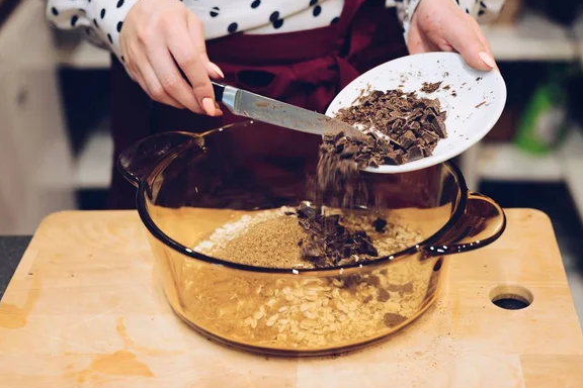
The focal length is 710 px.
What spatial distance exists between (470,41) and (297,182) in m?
0.28

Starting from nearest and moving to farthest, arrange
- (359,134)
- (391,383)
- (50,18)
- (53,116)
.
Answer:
(391,383)
(359,134)
(50,18)
(53,116)

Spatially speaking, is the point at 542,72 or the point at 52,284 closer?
the point at 52,284

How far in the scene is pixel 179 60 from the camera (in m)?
0.76

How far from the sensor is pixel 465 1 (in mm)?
917

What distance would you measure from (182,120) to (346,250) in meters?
0.34

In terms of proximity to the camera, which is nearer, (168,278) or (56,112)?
(168,278)

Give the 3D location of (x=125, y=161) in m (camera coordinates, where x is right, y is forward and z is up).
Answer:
(-0.19, 0.80, 0.04)

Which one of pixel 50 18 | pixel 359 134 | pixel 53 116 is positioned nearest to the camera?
pixel 359 134

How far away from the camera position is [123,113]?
107 cm

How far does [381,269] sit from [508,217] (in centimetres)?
27

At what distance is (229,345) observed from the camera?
2.31ft

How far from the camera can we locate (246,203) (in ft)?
2.98

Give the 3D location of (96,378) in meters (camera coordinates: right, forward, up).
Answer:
(-0.18, 0.67, -0.17)

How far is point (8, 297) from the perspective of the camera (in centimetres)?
77

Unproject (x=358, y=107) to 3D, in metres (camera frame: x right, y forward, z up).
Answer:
(0.08, 0.83, 0.10)

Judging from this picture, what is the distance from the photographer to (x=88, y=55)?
1.66 meters

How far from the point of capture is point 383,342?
0.70 meters

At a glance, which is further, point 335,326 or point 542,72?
point 542,72

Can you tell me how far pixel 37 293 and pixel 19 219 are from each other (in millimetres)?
758

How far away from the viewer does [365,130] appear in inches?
31.2

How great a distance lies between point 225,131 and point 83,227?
0.21m

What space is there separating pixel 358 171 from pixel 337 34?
233 millimetres
